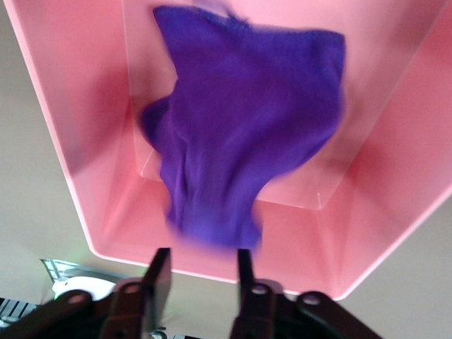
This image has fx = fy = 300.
> The pink bin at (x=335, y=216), left or right of the fingertips, and how much?
A. 4.9 inches to the left B. 4.9 inches to the right
B
> The cloth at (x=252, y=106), left or right of the fingertips, and how much?
A. 1.2 inches to the right B. 1.2 inches to the left
A
> How far ahead of your fingertips is the pink bin, counting only the way the gripper faces?
A. 5.5 inches B. 10.1 inches
A
> up or down in the picture so the gripper points at the cloth
A. down B. up
B
